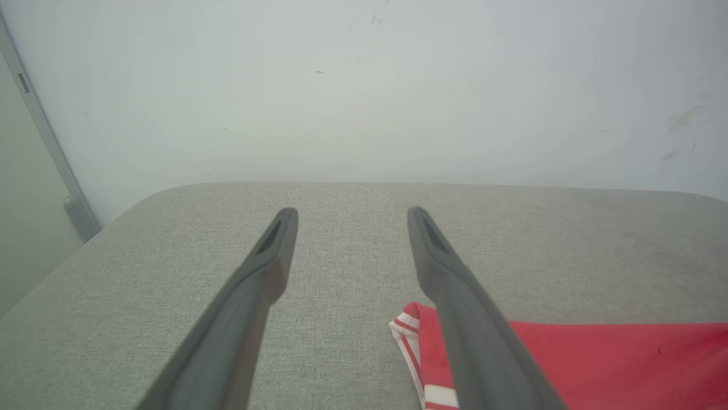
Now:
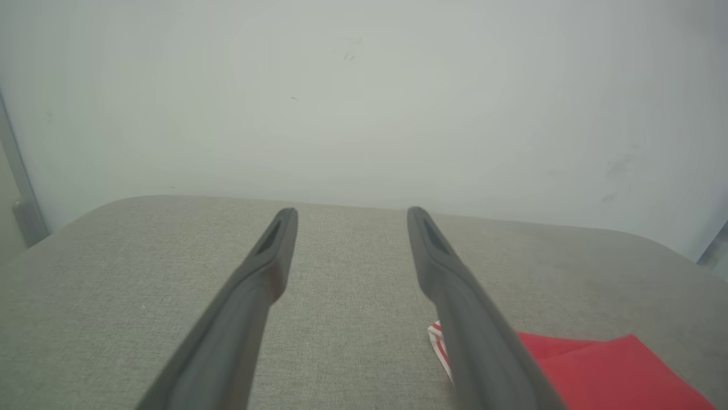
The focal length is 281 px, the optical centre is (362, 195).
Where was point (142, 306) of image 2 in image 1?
[197, 298]
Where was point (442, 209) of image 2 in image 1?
[483, 179]
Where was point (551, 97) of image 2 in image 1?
[607, 44]
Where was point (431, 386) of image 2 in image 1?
hidden
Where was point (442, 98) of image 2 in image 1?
[481, 57]
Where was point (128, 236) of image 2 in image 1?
[175, 228]
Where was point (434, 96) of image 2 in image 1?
[472, 55]
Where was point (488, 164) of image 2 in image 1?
[534, 127]
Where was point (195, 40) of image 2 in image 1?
[215, 20]
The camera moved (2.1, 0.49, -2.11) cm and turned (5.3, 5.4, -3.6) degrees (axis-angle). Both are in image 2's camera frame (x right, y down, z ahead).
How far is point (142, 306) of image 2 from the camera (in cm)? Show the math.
Match in image 1: (197, 298)
Lens distortion: too large to triangulate
Depth by eye ≈ 25.3 cm
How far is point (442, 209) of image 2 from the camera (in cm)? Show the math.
Match in image 1: (483, 179)
Lens distortion: small
Corrected for the turn = (483, 179) rotated by (-5.3, -5.4, 3.6) degrees = (453, 212)
Shift in x = 453 - 442 = 11 px
Pixels from centre = 453 - 362 = 91 px
Depth = (focal length · move right - pixels from centre · move ahead) / shift = (281 · 2.1 - 91 · (-2.11)) / 11 = (590.1 - (-192.01)) / 11 = 782.11 / 11 = 71.1 cm
